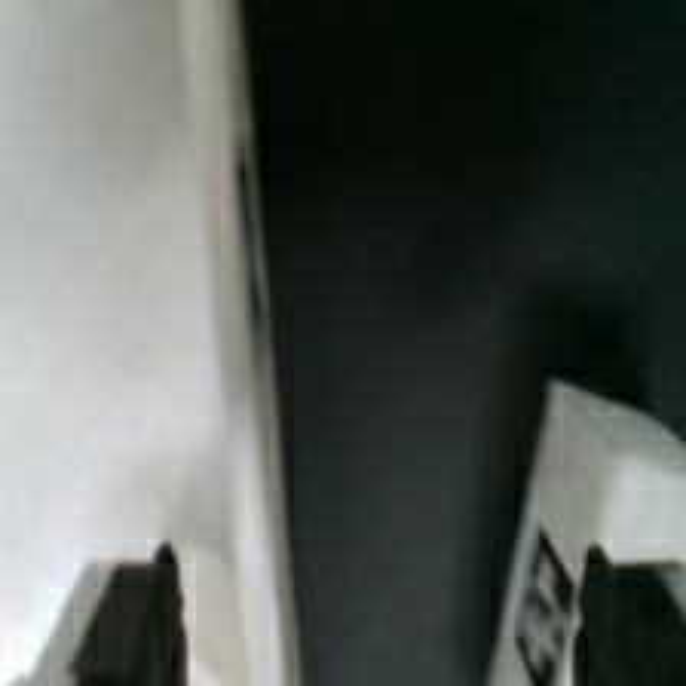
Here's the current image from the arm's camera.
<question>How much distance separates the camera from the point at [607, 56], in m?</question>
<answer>About 0.123 m.</answer>
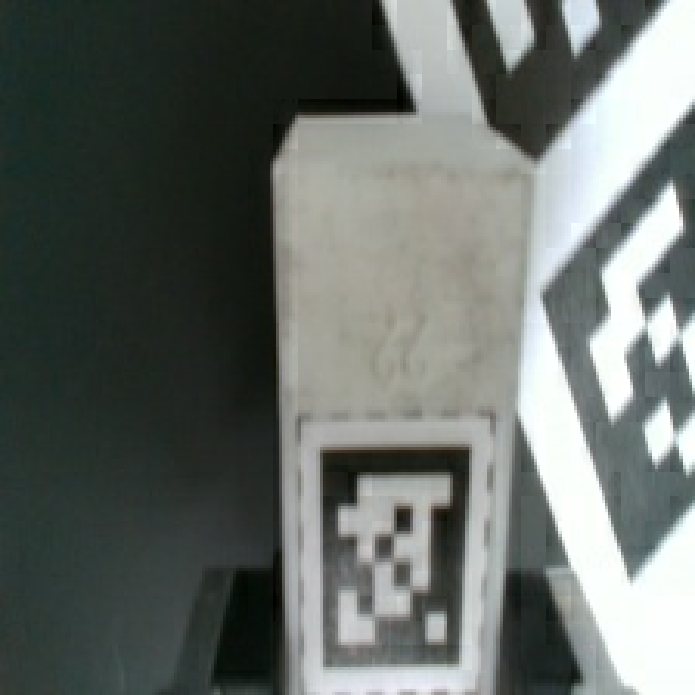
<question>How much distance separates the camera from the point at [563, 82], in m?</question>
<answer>About 0.097 m.</answer>
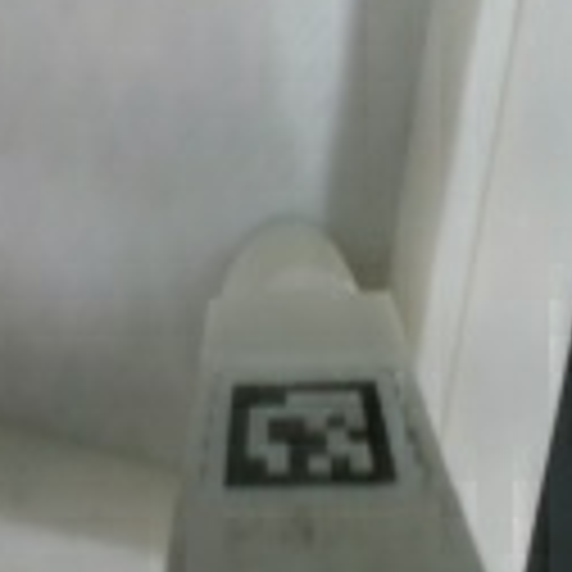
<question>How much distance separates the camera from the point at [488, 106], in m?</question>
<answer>About 0.126 m.</answer>
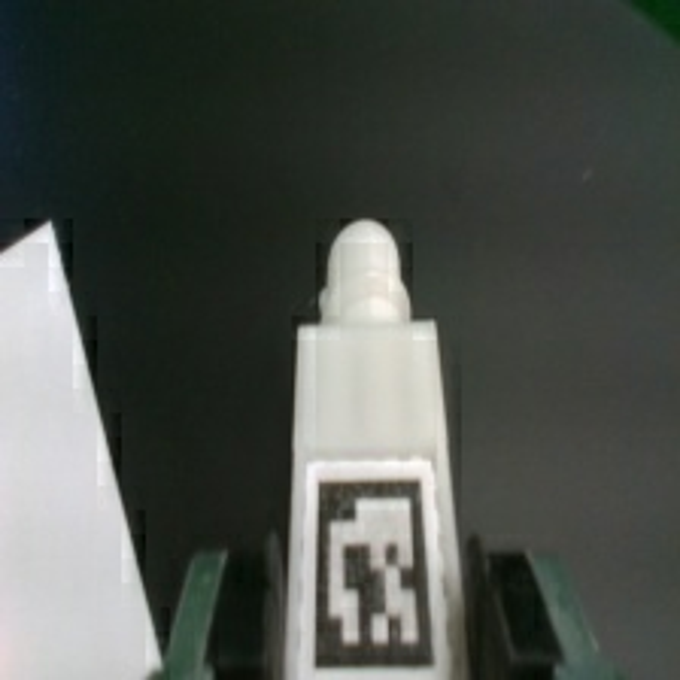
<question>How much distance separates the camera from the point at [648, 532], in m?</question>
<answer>About 0.136 m.</answer>
